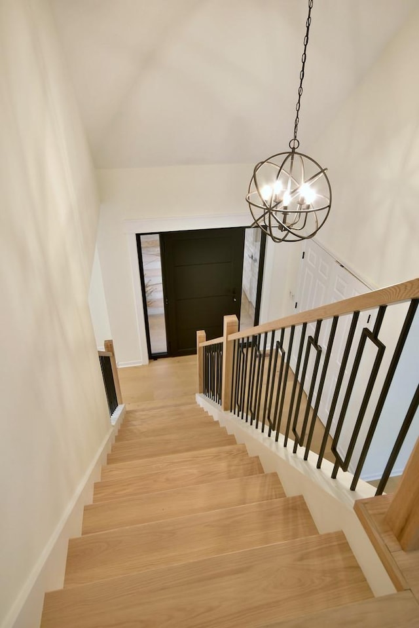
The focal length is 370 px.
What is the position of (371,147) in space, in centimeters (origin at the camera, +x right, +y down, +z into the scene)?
(129, -132, 297)

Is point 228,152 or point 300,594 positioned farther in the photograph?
point 228,152

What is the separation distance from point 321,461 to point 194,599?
70 cm

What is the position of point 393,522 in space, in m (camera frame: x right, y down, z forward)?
(0.54, 0.61, 1.10)

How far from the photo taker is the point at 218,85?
3.04 m

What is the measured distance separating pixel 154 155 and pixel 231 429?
280cm

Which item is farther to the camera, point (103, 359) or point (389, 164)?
point (103, 359)

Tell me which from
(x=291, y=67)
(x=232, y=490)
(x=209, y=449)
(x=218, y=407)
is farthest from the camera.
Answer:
(x=218, y=407)

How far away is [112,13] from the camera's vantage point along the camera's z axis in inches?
90.8

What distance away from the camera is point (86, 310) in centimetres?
246

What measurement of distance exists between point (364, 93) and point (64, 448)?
3.34m

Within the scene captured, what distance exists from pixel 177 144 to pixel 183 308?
2173 mm

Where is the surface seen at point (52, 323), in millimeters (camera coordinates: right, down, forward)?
(-698, 41, 1661)

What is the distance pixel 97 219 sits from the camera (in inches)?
153

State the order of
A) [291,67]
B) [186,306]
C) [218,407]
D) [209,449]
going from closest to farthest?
[209,449], [291,67], [218,407], [186,306]

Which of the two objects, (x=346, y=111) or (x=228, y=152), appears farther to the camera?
(x=228, y=152)

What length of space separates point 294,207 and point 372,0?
7.72 feet

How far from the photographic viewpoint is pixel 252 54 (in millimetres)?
2768

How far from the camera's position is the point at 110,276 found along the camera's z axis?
453 centimetres

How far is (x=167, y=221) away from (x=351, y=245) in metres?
2.06

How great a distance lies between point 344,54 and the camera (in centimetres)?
284

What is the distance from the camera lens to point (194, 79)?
2.96 meters

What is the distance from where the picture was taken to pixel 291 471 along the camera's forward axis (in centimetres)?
177
